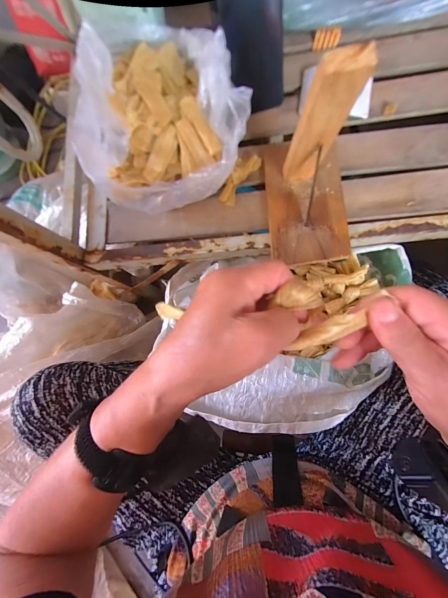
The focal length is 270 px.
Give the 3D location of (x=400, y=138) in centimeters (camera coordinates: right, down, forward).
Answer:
(25.0, -22.6, 37.5)

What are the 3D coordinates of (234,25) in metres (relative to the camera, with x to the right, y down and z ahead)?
(0.014, -0.351, 0.341)

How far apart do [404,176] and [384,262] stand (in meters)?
0.12

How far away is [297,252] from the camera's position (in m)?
0.35

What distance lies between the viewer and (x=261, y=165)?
38.4 centimetres

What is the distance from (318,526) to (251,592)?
3.30 inches

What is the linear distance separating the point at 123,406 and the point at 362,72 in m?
0.29

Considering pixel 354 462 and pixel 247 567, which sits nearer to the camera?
pixel 247 567

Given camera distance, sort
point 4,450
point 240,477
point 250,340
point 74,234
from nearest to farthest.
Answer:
point 250,340, point 240,477, point 74,234, point 4,450

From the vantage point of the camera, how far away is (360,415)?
36.2 centimetres

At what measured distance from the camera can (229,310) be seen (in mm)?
152

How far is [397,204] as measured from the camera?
358 mm

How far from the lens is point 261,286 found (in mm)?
167

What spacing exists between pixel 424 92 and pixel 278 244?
319 millimetres

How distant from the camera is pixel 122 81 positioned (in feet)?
1.22

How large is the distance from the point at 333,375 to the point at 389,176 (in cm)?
28.6

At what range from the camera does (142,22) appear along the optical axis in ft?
1.29

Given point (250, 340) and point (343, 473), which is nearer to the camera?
point (250, 340)

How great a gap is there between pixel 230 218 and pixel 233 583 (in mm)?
372

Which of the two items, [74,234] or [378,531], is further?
[74,234]

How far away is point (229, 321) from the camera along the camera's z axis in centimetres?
14.9

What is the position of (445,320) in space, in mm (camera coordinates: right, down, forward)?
(130, 13, 156)

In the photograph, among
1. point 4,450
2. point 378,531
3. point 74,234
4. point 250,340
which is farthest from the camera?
point 4,450
